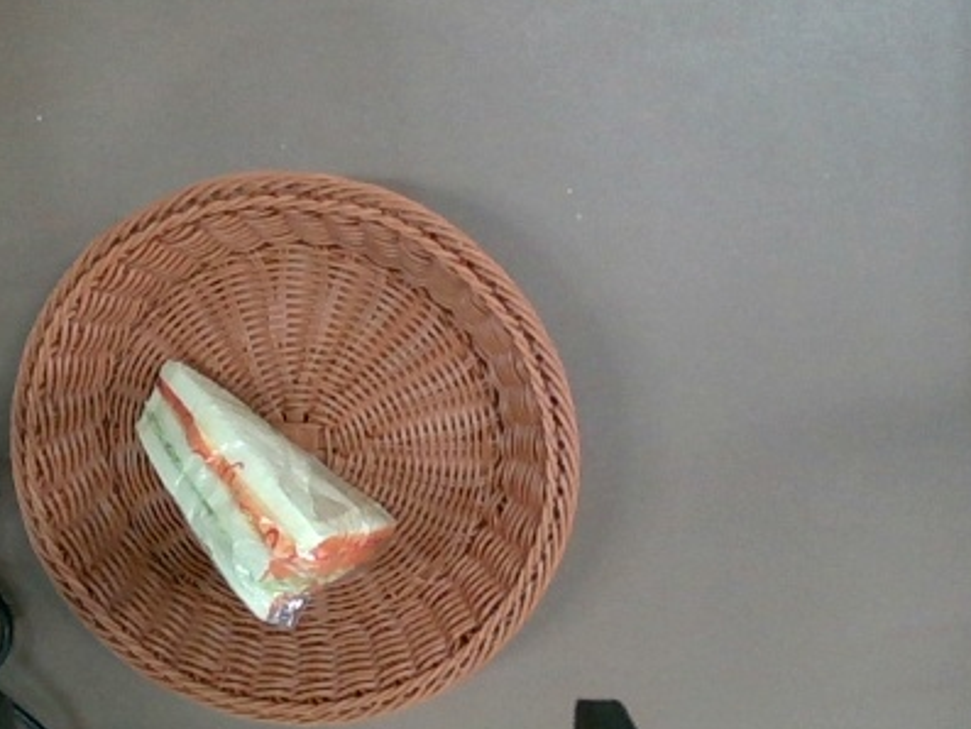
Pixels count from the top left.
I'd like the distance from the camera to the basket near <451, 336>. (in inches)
~20.0 inches
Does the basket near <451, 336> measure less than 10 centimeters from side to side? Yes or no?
no
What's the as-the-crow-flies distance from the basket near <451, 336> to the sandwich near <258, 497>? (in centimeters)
~14.1 centimeters
